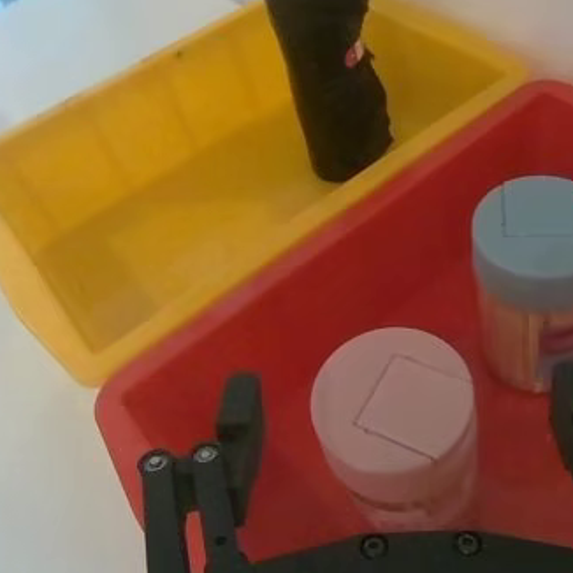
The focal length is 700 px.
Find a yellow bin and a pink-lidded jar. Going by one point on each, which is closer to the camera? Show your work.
Yellow bin: pixel (78, 229), depth ~ 39.7 cm
Pink-lidded jar: pixel (392, 419), depth ~ 20.3 cm
Depths: 20.3 < 39.7
Answer: pink-lidded jar
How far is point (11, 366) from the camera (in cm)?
34.3
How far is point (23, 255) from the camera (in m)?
0.291
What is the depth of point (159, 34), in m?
0.539
